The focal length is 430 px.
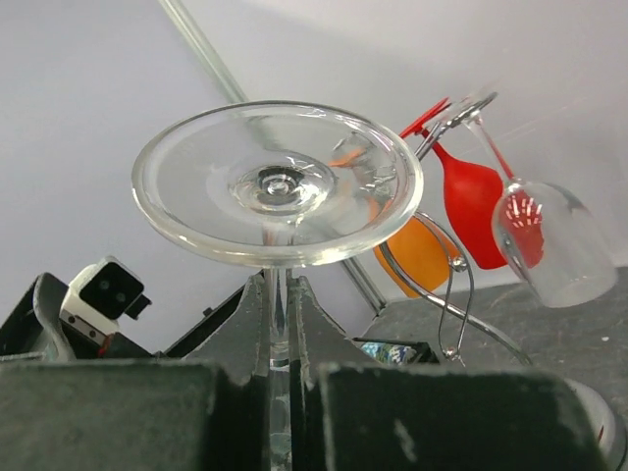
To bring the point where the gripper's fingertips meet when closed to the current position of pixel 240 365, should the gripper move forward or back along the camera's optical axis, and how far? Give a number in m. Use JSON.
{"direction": "back", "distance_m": 0.076}

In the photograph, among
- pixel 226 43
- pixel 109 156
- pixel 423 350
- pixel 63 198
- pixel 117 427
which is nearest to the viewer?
pixel 117 427

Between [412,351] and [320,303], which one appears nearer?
[412,351]

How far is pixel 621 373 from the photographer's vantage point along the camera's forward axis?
0.47 m

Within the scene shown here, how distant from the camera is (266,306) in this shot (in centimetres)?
11.1

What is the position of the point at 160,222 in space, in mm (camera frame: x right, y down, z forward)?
(-33, -3, 89)

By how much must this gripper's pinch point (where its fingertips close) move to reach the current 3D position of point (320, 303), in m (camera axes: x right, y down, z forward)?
(0.025, 0.136, 0.811)

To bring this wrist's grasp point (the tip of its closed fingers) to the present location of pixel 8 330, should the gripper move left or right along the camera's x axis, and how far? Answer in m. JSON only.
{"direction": "left", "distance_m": 0.187}

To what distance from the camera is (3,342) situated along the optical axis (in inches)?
10.05

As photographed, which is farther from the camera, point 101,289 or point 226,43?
point 226,43

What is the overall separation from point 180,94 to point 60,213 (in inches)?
13.73

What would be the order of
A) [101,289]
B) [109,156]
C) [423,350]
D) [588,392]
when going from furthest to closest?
[109,156] → [423,350] → [588,392] → [101,289]

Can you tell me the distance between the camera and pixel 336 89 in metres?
0.79

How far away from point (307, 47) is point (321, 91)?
0.270 ft

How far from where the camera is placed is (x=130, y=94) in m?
0.81

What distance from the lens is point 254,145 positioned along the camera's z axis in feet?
0.39

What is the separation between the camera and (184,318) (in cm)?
77.6

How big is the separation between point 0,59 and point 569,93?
89.0 centimetres

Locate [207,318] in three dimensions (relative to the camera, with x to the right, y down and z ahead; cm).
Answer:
(-19.1, 14.9, 75.0)

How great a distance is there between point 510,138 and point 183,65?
2.167 feet

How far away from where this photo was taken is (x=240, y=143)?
11.7 cm

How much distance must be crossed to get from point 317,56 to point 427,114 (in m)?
0.41

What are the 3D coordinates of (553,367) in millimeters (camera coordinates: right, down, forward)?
(291, 160, 531)

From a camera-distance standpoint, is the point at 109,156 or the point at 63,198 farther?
the point at 109,156

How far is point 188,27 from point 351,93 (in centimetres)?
40.7

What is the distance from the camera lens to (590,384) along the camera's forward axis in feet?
1.58

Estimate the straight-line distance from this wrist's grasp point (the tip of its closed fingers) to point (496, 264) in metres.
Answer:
0.35
